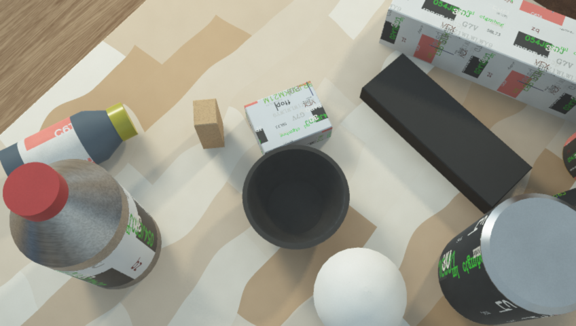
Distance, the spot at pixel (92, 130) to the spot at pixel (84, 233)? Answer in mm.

133 mm

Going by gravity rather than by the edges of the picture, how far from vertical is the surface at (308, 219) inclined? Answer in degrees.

90°

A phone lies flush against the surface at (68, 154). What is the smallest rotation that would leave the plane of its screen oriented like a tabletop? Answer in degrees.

39°

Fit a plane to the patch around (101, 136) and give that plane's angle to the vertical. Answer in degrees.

46°

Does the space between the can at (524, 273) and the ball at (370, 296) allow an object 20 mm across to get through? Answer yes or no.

yes

